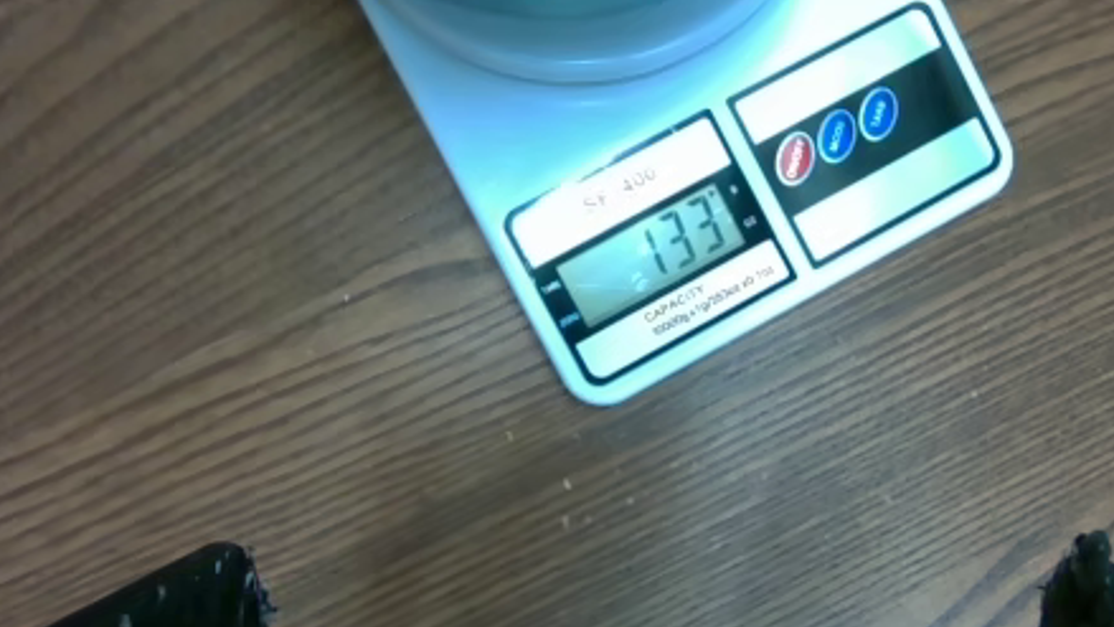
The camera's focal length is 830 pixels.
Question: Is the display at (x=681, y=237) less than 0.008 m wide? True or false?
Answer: False

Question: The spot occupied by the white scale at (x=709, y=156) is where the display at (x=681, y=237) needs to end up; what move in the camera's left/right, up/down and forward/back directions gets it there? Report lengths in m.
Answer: Right 0.008 m, up 0.023 m and forward 0.000 m

